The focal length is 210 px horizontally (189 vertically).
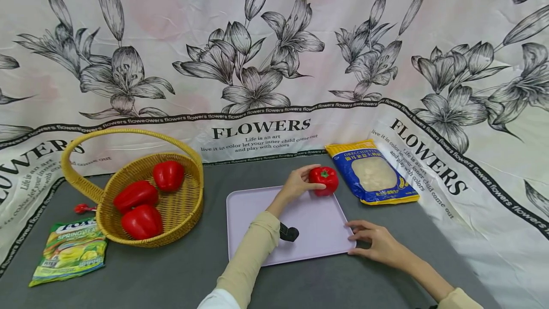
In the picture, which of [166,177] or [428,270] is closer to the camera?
[428,270]

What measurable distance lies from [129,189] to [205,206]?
0.186 m

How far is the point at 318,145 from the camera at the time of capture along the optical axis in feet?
2.439

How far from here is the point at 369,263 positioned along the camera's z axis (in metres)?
0.473

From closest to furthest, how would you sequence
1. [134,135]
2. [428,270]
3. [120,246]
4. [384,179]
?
[428,270] → [120,246] → [134,135] → [384,179]

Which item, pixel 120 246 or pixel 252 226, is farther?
pixel 120 246

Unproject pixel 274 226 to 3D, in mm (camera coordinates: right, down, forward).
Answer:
(9, 156, 407)

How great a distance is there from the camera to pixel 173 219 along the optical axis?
52.8 cm

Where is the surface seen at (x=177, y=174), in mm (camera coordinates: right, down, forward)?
(-258, 59, 582)

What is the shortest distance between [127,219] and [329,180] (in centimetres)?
48.6

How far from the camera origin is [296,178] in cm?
52.5

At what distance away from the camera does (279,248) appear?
0.496m

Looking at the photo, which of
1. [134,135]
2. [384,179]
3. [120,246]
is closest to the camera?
[120,246]

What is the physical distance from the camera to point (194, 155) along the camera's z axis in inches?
16.94

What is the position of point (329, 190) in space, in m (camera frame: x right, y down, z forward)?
(0.162, 0.106, 0.564)

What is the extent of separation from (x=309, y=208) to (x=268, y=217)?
0.646 ft

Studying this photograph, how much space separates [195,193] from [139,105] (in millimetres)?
283

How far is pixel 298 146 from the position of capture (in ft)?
2.367

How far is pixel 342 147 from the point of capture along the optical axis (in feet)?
2.338

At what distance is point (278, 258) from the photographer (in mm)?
479

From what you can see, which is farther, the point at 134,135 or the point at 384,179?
the point at 384,179

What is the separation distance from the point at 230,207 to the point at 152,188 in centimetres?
20.2

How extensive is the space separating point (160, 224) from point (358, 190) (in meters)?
0.536
